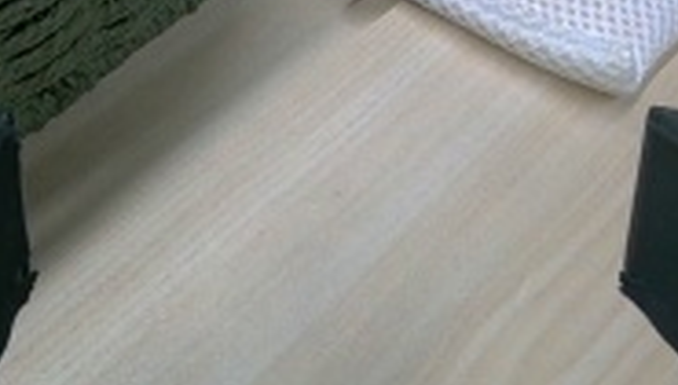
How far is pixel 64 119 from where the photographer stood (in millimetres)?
209

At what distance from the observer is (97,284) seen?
189 millimetres

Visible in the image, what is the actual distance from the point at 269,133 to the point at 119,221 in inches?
1.83

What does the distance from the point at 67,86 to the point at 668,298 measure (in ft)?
0.526

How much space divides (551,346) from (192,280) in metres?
0.086

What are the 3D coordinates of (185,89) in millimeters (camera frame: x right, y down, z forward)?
(-43, -29, 218)

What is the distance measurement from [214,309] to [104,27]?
0.079 m

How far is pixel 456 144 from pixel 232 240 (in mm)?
67

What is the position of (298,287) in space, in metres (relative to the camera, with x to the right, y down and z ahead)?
(-0.010, 0.022, 0.196)

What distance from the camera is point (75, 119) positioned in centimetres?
20.9

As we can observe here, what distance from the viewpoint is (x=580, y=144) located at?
0.225m

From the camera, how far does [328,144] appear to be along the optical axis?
0.215 m

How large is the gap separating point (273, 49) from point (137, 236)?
0.069 meters

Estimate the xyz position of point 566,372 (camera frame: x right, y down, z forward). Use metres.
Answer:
(0.052, 0.041, 0.194)

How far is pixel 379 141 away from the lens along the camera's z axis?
0.218 meters

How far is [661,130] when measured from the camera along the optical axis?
0.093 m

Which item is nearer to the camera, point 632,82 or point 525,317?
point 525,317

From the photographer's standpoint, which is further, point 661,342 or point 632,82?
point 632,82

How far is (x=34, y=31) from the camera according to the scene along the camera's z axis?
18.2 cm

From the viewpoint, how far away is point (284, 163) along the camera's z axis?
211mm
